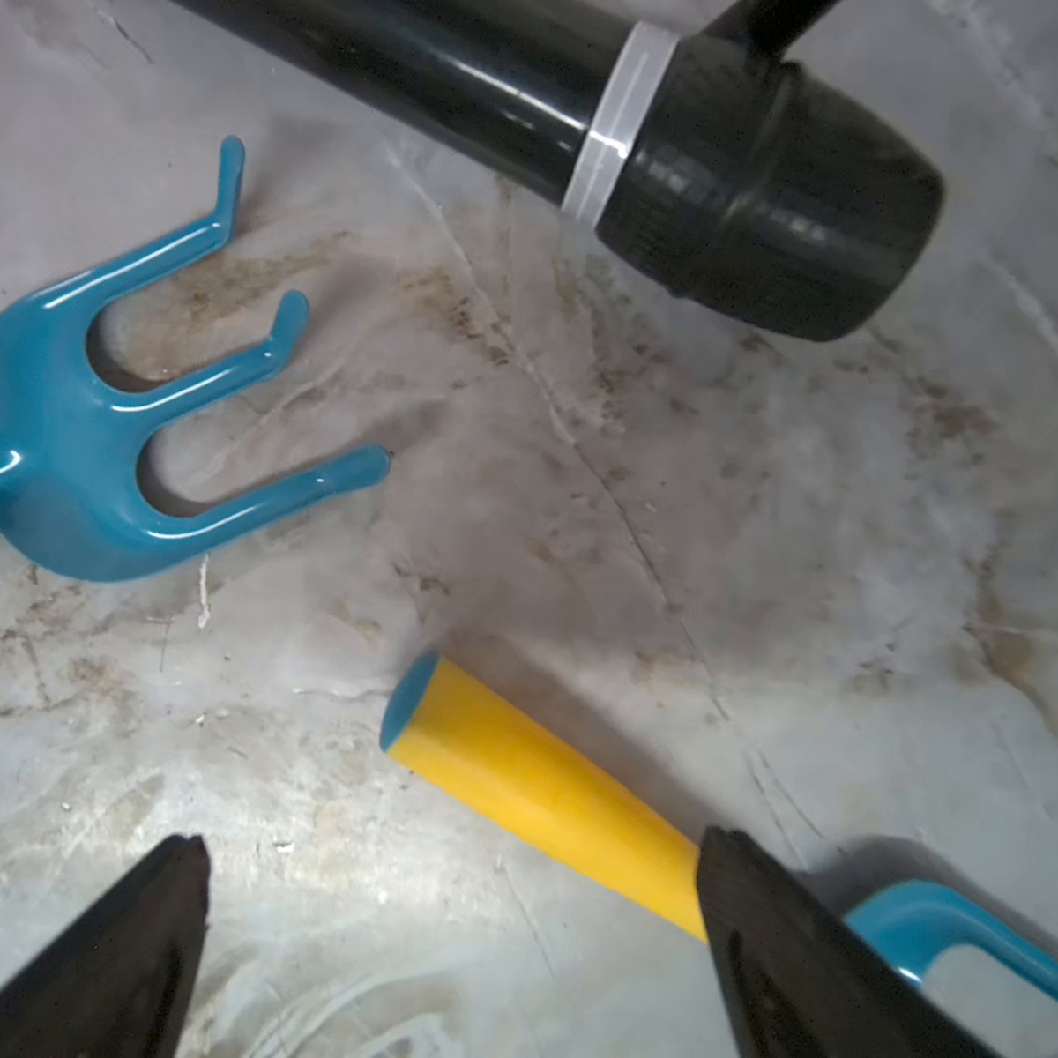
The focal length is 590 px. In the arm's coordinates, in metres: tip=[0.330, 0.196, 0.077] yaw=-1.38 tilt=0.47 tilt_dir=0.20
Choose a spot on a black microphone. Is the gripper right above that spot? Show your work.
Black microphone: at (722, 173)
Going straight down, the gripper lands at: (462, 763)
Error right in the picture: about 0.050 m
Error up in the picture: about 0.116 m
Picture right, in the arm's axes = (cos(yaw), sin(yaw)) = (cos(-1.38), sin(-1.38)) = (0.190, -0.982)
Picture up, in the arm's axes = (-sin(yaw), cos(yaw)) = (0.982, 0.190)
Move = error right * picture right + error up * picture up = 0.050 * (0.190, -0.982) + 0.116 * (0.982, 0.190) = (0.123, -0.027) m
Target = tip + move = (0.330, 0.196) + (0.123, -0.027) = (0.453, 0.169) m
Distance to move = sqrt(0.123^2 + (-0.027)^2) = 0.126 m
Lined up (within 0.02 m)? 0.126 >= 0.02, so no
